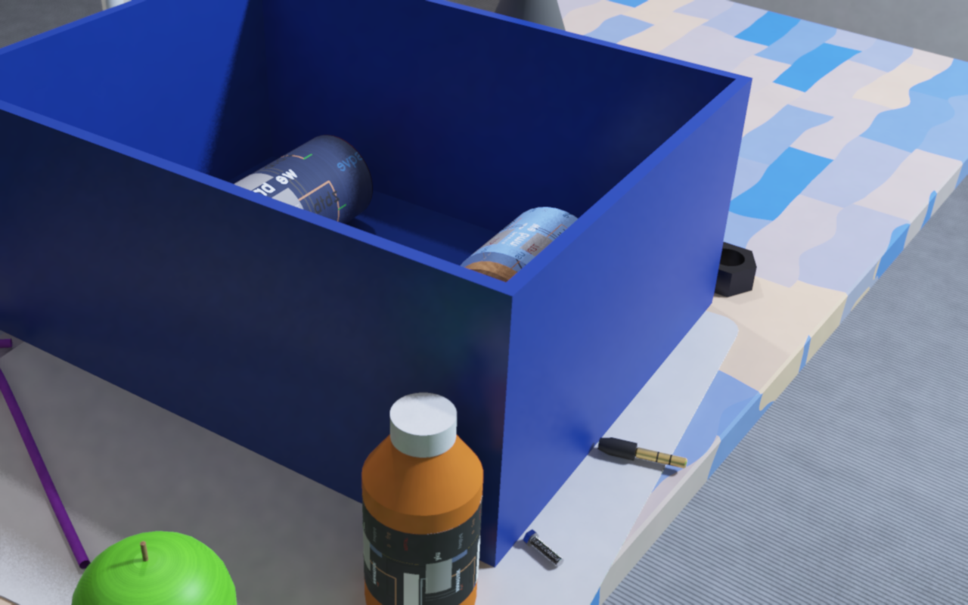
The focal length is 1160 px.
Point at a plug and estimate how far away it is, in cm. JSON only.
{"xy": [638, 452], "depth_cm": 67.3}
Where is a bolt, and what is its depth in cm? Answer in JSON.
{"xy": [541, 547], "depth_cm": 61.0}
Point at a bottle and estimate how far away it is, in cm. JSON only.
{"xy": [421, 509], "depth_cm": 52.0}
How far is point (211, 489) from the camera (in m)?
0.64
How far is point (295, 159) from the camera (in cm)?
82.8
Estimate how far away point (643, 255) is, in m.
0.65
